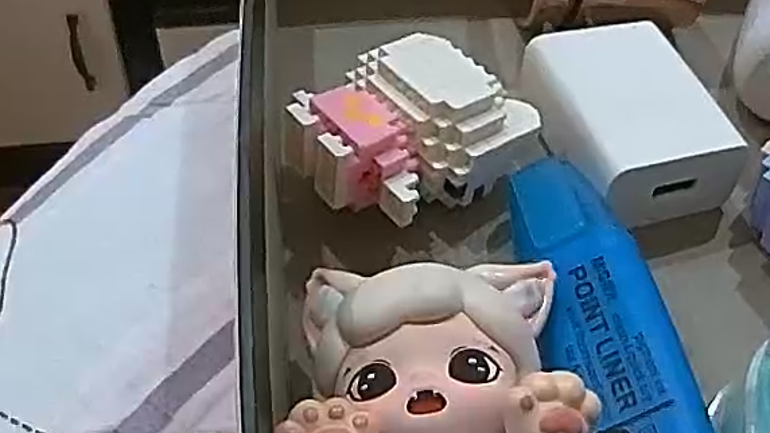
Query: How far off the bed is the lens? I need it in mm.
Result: 149
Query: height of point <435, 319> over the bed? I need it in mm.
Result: 38
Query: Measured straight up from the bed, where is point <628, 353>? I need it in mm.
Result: 30
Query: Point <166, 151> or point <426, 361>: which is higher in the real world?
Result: point <426, 361>
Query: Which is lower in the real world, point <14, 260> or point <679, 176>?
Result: point <14, 260>
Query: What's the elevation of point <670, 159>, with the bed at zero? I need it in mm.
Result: 27
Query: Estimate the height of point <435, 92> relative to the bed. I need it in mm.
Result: 33
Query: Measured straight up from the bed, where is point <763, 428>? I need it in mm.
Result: 30
